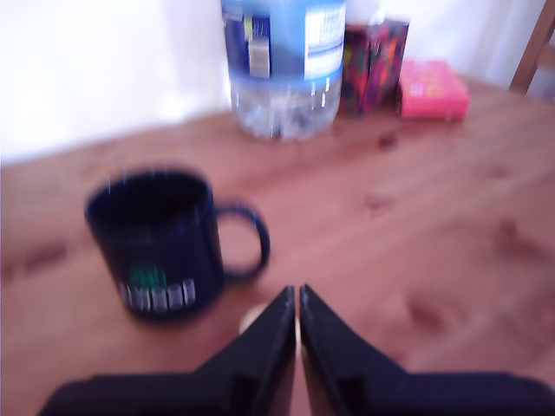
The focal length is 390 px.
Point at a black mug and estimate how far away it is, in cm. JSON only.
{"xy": [153, 220], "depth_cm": 30.9}
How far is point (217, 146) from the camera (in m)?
0.52
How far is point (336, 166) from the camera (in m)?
0.47
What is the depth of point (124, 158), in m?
0.50
